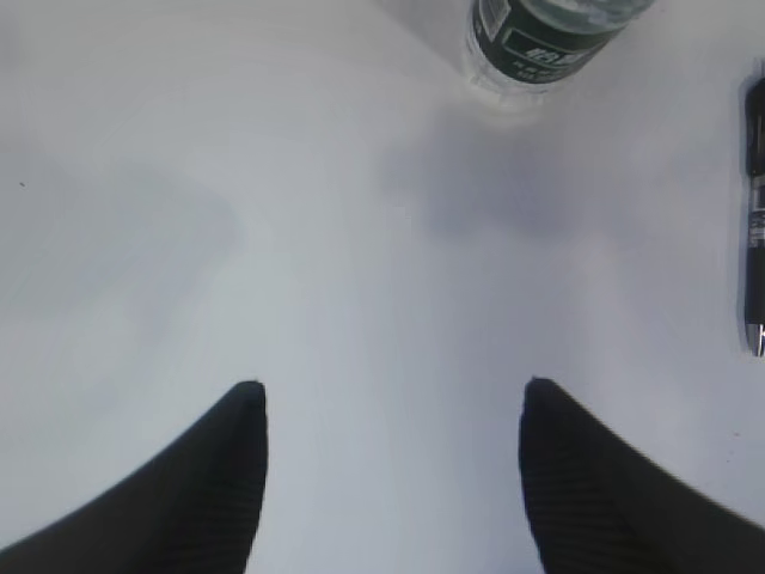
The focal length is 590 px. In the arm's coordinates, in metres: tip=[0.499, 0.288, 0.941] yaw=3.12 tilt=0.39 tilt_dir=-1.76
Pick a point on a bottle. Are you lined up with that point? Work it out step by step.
Bottle: pixel (527, 44)
Where the gripper would land: (365, 342)
Gap right in the picture ≈ 0.057 m
Gap up in the picture ≈ 0.116 m
Picture right, in the arm's axes = (cos(yaw), sin(yaw)) = (cos(3.12), sin(3.12)) = (-1.000, 0.022)
Picture up, in the arm's axes = (-sin(yaw), cos(yaw)) = (-0.022, -1.000)
Move = gap right × picture right + gap up × picture up = 0.057 × (-1.000, 0.022) + 0.116 × (-0.022, -1.000) = (-0.060, -0.115) m
Target = tip + move = (0.499, 0.288) + (-0.060, -0.115) = (0.439, 0.173) m
Distance to move = √((-0.060)² + (-0.115)²) = 0.130 m
Lined up (within 0.02 m)? 0.130 ≥ 0.02, so no
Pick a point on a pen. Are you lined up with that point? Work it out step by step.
Pen: pixel (756, 98)
Where the gripper would land: (365, 342)
Gap right in the picture ≈ 0.184 m
Gap up in the picture ≈ 0.117 m
Picture right, in the arm's axes = (cos(yaw), sin(yaw)) = (cos(3.12), sin(3.12)) = (-1.000, 0.022)
Picture up, in the arm's axes = (-sin(yaw), cos(yaw)) = (-0.022, -1.000)
Move = gap right × picture right + gap up × picture up = 0.184 × (-1.000, 0.022) + 0.117 × (-0.022, -1.000) = (-0.187, -0.113) m
Target = tip + move = (0.499, 0.288) + (-0.187, -0.113) = (0.312, 0.175) m
Distance to move = √((-0.187)² + (-0.113)²) = 0.218 m
Lined up (within 0.02 m)? 0.218 ≥ 0.02, so no
